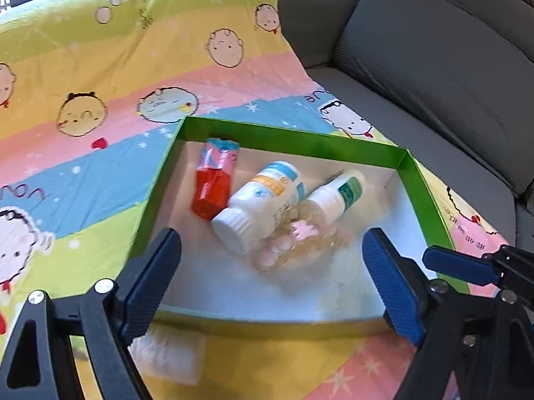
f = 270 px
Query: Along whichever side is longest, how long is the white pill bottle at pixel (x=251, y=218)? Use m. Roughly is fine. Reply in plain English.
Result: It's 0.10 m long.
Query: will need to grip the white pill bottle at pixel (x=251, y=218), how wide is it
Use m. Roughly is fine. Reply in plain English.
Result: Around 0.05 m, I'd say.
Query: What depth does the camera see the bedsheet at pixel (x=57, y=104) at? Use m. Roughly is fine. Reply in plain English.
Result: Roughly 0.33 m.
Query: Could you work out the distance between the bedsheet at pixel (x=57, y=104) and the white pill bottle at pixel (x=251, y=218)? Use m. Roughly is fine. Reply in plain English.
Result: My estimate is 0.39 m.
Query: Along the viewing direction, how far away is the green label? Use m. Roughly is fine. Reply in plain English.
Result: 0.29 m or so.
